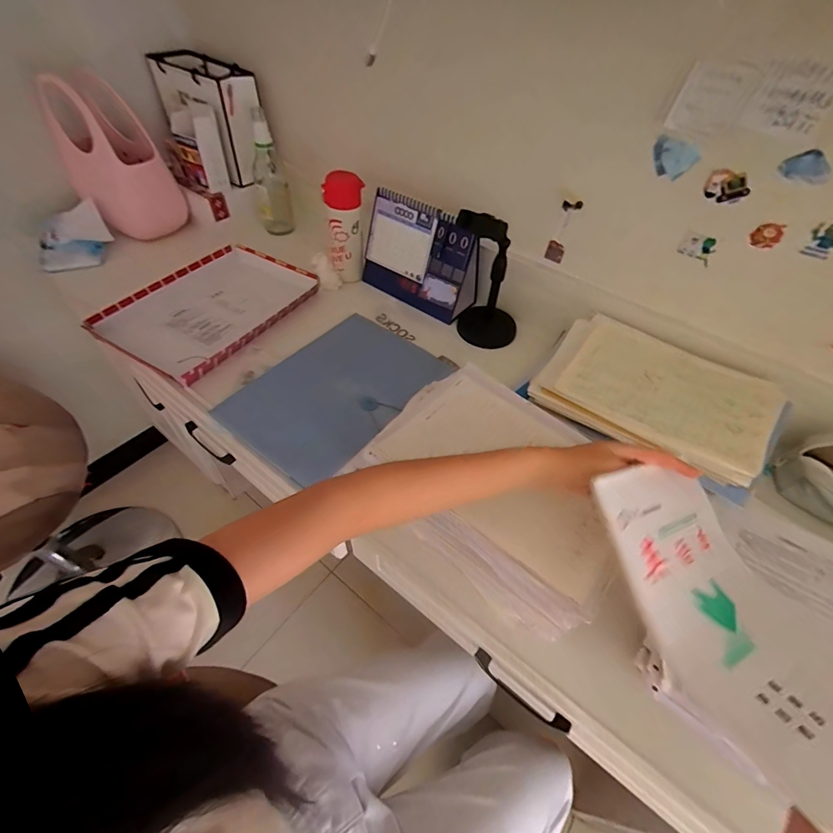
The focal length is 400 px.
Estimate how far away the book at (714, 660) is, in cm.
34.8
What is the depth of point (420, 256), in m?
0.723
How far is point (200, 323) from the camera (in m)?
0.735
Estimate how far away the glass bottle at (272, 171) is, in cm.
86.9
